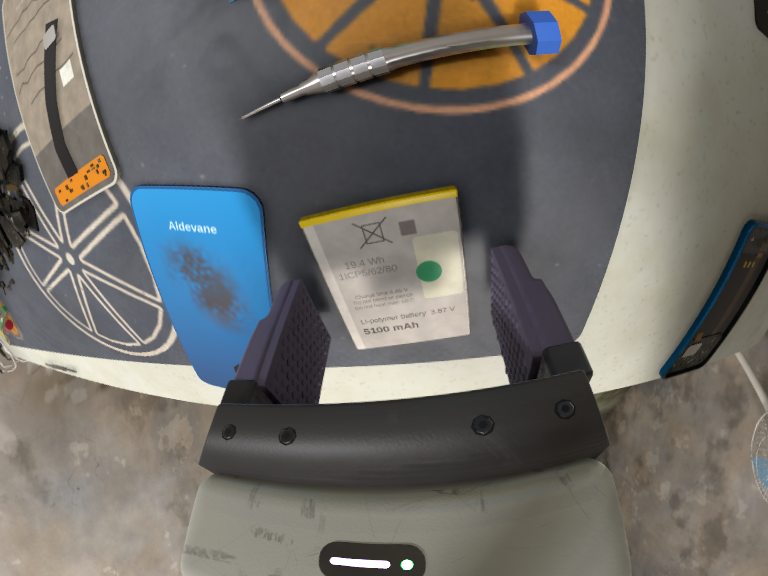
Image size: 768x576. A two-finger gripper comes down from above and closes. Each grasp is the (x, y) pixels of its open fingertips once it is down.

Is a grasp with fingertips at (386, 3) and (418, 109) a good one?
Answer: Yes

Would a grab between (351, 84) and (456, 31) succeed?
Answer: No

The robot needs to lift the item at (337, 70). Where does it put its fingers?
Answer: [[378, 14], [404, 105]]

